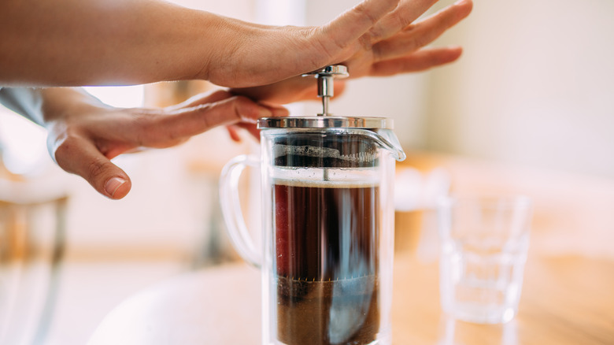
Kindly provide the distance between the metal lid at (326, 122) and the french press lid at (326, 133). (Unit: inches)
0.4 in

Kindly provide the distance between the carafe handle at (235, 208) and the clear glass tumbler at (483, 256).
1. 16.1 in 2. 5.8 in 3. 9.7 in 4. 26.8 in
3

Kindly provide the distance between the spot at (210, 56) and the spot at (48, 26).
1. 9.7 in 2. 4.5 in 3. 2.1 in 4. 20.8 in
2

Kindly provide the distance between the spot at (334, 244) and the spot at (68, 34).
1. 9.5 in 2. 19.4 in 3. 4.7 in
1

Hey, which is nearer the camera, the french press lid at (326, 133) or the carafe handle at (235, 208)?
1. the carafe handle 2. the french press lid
2

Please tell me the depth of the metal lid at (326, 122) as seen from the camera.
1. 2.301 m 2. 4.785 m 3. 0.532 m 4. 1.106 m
3

